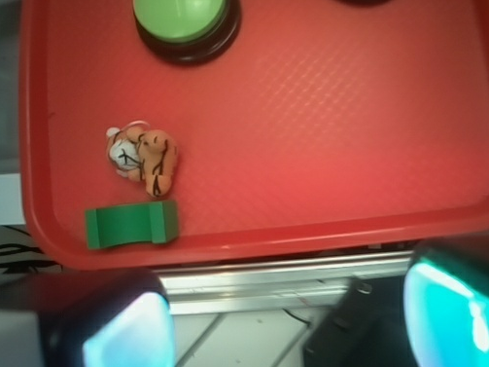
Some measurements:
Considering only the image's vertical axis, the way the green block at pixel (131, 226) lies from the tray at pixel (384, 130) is down.
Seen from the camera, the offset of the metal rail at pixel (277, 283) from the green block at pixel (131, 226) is 10.8 cm right, 4.7 cm down and 1.4 cm forward.
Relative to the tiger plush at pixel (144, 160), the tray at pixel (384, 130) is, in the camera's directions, 18.3 cm right, 2.5 cm up and 3.1 cm forward.
